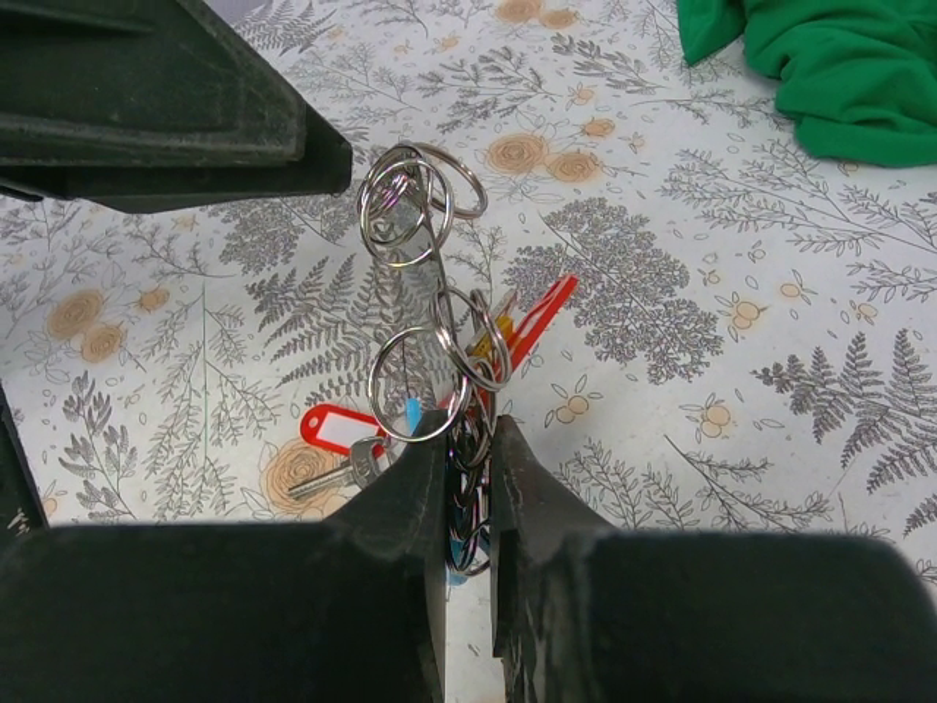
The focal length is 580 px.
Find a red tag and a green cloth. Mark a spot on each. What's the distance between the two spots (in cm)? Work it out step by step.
Red tag: pixel (333, 428), depth ≈ 27.7 cm
Green cloth: pixel (854, 62), depth ≈ 30.1 cm
Gap in the image plane ≈ 33.1 cm
Depth gap = 30.1 − 27.7 = 2.4 cm
Total distance = √(gap in the image plane² + depth gap²) = √(33.1² + 2.4²) = 33.2 cm
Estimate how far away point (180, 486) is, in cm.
28.0
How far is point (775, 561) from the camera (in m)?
0.033
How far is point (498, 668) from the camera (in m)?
0.212
